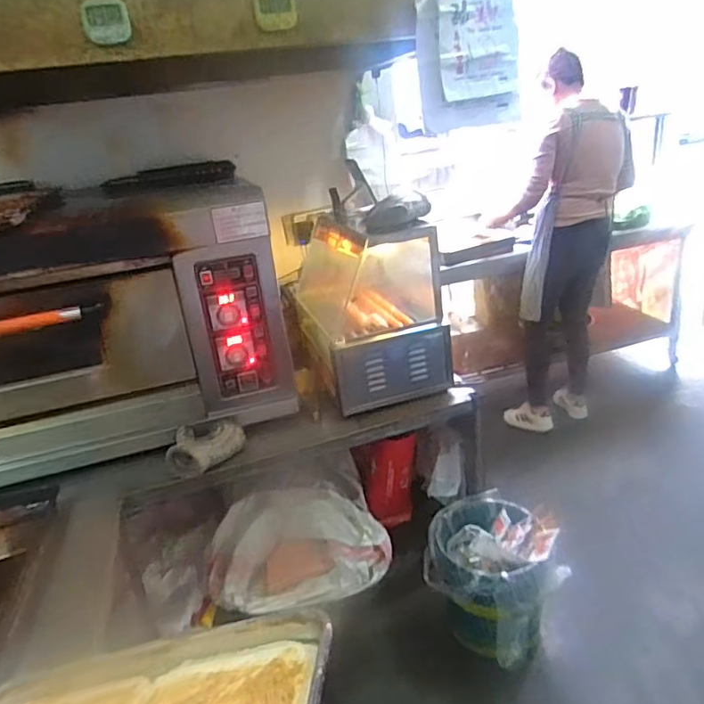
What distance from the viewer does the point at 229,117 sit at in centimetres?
212.2

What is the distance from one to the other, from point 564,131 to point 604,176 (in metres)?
0.27

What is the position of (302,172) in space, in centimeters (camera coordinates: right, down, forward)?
(-19.9, -72.0, 222.6)

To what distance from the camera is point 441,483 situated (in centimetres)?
169.9

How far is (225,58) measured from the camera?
78.24 inches

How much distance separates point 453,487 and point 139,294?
1045 millimetres

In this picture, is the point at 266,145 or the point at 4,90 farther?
the point at 266,145

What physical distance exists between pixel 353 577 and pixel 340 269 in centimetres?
88.3

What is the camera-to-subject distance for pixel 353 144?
84.67 inches

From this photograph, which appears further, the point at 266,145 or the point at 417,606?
the point at 266,145

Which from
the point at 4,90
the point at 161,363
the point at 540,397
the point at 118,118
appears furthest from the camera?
the point at 540,397

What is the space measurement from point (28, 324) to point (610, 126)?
1.99 metres

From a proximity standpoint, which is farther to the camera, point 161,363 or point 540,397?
point 540,397

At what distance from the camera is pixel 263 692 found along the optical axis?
1.579ft

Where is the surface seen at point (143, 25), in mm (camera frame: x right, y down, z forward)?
(-406, -637, 1080)

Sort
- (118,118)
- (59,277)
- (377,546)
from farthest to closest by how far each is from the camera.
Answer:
1. (118,118)
2. (377,546)
3. (59,277)

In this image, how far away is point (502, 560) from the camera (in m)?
1.49

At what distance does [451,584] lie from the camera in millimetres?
1509

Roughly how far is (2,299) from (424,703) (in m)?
1.50

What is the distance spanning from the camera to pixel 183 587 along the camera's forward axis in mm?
1646

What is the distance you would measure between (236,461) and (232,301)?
0.43 m

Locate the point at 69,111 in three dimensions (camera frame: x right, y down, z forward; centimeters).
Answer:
(-99.4, -84.4, 194.5)

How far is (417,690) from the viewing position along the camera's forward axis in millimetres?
1531
